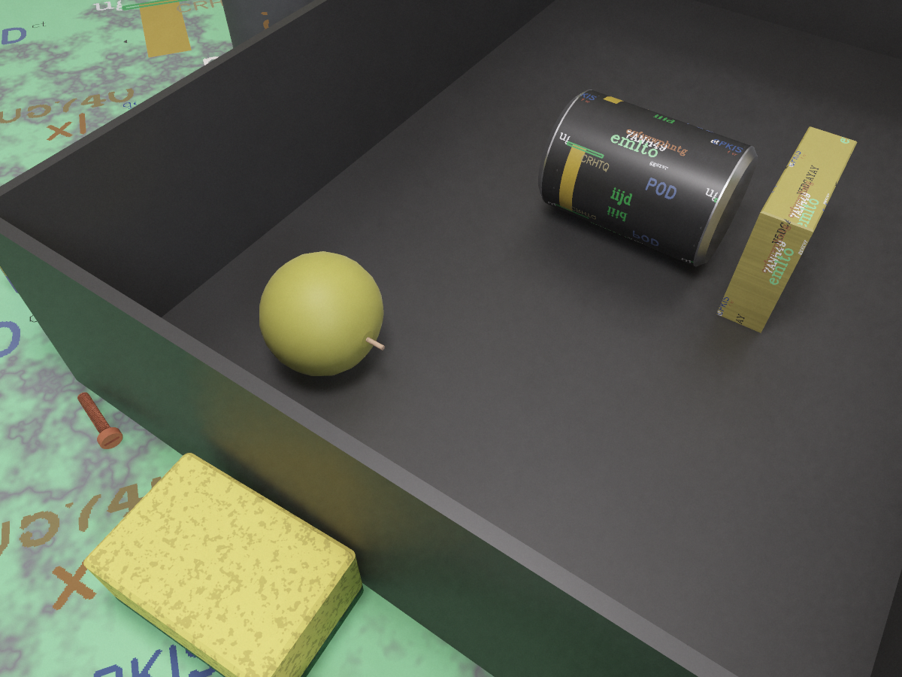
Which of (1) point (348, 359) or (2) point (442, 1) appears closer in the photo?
(1) point (348, 359)

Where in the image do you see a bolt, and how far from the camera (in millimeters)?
(100, 423), 366 millimeters

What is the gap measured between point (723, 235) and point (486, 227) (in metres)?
0.147

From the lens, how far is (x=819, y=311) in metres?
0.422

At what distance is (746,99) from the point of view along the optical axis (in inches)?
22.10

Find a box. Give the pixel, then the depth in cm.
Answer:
(785, 227), 35.8 cm

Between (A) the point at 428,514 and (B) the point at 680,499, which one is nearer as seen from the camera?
(A) the point at 428,514

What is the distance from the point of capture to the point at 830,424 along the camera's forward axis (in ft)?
1.222

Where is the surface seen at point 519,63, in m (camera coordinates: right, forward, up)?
(0.056, 0.594, 0.225)

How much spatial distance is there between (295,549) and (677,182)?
0.275m

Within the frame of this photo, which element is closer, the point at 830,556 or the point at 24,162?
the point at 830,556

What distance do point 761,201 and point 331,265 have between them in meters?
0.301

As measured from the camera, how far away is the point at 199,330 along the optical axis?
411mm

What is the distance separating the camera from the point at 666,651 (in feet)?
0.622

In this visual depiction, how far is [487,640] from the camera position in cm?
27.0

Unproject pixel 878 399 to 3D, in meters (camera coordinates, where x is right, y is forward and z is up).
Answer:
(0.226, 0.383, -0.032)

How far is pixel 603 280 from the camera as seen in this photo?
43.7cm

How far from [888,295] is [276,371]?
359 millimetres

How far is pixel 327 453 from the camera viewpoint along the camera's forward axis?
0.237 meters
